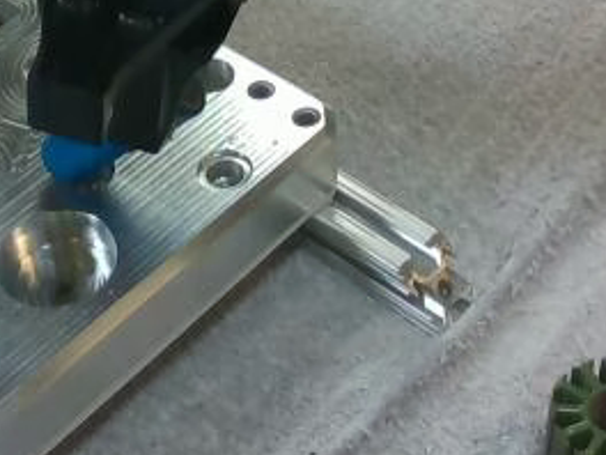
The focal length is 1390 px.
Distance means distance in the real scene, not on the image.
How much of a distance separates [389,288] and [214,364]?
0.066 metres

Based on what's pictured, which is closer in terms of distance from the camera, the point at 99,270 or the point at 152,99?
the point at 152,99

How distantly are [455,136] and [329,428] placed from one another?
0.453ft

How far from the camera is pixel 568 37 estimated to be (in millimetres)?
571

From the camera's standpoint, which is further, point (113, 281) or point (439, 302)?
point (439, 302)

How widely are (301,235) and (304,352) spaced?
4.9 cm

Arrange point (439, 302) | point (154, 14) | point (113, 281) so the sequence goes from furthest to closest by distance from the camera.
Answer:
point (439, 302), point (113, 281), point (154, 14)

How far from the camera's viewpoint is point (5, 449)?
16.32 inches

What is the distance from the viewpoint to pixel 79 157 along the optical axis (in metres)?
0.445

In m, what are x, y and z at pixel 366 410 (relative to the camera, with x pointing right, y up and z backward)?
(0.021, -0.060, -0.461)

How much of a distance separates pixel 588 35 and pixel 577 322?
14.4 cm

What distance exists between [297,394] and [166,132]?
0.371ft

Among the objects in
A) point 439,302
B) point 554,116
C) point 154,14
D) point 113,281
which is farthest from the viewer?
point 554,116

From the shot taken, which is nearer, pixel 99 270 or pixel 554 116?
pixel 99 270

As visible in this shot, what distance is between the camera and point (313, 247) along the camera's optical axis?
1.644 feet

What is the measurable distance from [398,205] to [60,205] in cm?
11.8

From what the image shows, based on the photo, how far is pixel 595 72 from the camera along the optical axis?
1.829 feet

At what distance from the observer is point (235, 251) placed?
45.9 cm

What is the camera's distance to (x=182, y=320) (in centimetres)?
45.6

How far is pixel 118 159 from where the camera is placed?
46.4 cm

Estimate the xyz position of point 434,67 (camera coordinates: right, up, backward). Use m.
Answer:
(0.053, 0.064, -0.563)

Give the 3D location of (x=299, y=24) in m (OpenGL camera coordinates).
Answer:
(-0.001, 0.085, -0.583)

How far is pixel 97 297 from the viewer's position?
1.408ft
